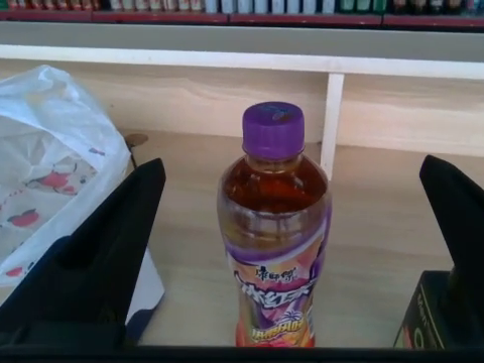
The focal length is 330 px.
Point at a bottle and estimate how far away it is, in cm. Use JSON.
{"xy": [273, 201], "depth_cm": 14.4}
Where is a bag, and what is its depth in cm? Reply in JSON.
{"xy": [40, 151], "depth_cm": 51.5}
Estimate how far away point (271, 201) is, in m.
0.14
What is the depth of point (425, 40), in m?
0.42
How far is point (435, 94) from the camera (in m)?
0.47
